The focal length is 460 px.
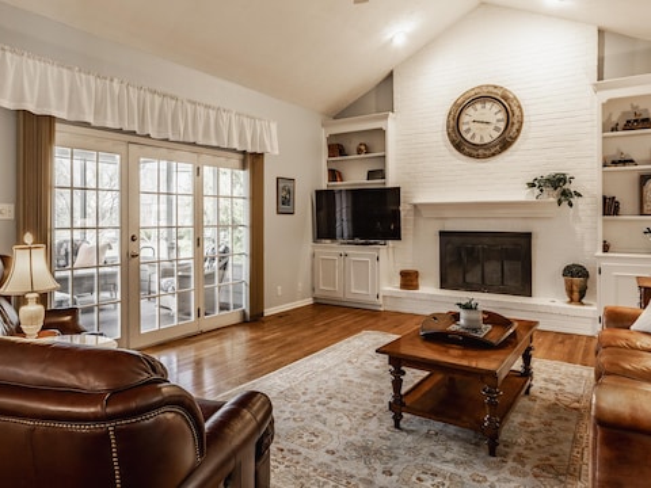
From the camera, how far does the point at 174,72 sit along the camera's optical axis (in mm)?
4630

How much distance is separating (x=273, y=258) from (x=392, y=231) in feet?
5.39

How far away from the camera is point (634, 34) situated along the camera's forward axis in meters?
5.15

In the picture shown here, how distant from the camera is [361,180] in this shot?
6.87 m

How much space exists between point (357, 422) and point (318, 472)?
23.8 inches

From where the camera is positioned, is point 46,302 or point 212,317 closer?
point 46,302

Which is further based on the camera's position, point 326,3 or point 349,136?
point 349,136

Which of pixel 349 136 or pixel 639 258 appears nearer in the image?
pixel 639 258

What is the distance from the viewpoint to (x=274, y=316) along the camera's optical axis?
19.5 feet

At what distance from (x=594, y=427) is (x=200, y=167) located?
4297 mm

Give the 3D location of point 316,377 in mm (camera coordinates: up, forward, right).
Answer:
(-1049, 3608, -73)

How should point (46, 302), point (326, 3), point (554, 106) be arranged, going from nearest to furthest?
point (46, 302) < point (326, 3) < point (554, 106)

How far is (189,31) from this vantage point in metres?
4.31

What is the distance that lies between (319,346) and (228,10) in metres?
3.33

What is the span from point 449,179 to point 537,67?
5.43 feet

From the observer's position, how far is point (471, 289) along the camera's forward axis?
6063mm

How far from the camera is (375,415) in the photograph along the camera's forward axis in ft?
9.58

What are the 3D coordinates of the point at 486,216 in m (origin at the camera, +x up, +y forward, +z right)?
(0.35, 5.98, 2.05)

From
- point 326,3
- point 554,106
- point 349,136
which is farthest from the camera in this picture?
point 349,136

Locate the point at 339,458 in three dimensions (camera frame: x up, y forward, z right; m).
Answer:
(-1.12, 2.40, 0.07)

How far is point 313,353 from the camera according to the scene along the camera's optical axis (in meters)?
4.30

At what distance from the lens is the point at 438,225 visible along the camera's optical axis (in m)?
6.34

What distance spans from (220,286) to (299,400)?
2532 millimetres
